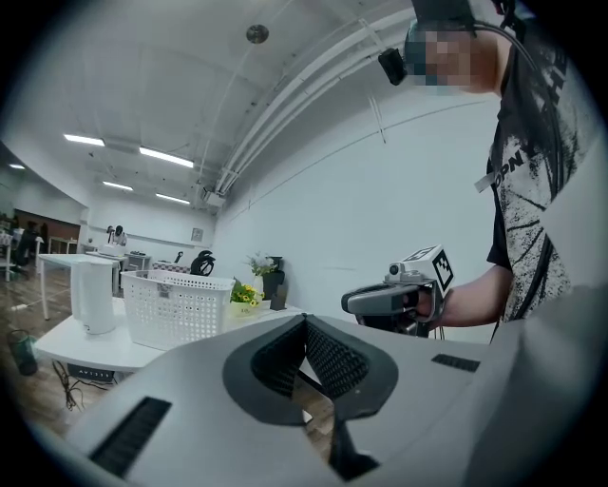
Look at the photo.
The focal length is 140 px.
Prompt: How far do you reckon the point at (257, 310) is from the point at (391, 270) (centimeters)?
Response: 84.6 centimeters

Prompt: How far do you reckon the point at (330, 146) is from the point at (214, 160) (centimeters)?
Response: 347.7 centimeters

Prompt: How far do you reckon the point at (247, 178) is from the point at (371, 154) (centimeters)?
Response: 315.3 centimeters

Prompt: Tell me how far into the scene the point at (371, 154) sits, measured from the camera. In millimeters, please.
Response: 970 millimeters

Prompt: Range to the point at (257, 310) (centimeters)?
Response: 84.3 centimeters

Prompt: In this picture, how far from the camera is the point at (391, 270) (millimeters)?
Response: 226 millimeters

